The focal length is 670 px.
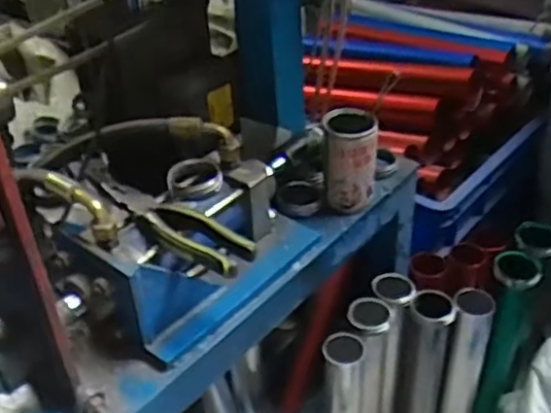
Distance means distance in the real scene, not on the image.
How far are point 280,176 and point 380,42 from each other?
504mm

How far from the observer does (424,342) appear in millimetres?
926

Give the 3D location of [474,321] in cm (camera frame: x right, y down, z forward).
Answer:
(26.5, 15.3, 89.2)

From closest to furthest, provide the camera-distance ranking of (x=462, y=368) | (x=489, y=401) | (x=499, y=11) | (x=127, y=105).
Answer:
(x=127, y=105) → (x=462, y=368) → (x=489, y=401) → (x=499, y=11)

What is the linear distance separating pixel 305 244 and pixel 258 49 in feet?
0.796

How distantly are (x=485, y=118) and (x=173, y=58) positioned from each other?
0.583m

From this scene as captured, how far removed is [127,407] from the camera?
0.603 metres

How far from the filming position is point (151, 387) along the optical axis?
0.628 metres

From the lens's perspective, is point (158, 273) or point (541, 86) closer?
point (158, 273)

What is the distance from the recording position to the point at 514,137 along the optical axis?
1.121m

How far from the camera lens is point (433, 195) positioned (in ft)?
3.473

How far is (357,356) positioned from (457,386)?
205 mm

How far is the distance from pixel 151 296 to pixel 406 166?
0.422 m

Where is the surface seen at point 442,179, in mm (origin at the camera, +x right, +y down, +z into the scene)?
(263, -42, 1064)

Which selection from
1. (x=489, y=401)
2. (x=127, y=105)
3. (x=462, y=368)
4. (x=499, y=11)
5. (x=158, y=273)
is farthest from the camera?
(x=499, y=11)

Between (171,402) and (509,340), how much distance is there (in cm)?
58.5

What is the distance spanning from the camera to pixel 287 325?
3.620 ft

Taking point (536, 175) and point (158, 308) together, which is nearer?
point (158, 308)

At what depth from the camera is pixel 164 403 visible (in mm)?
637

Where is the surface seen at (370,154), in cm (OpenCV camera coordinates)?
(11.2, -6.0, 79.3)

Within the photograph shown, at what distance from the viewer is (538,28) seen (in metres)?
1.241

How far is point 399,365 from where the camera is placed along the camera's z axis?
0.967m

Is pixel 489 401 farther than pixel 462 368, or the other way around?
pixel 489 401
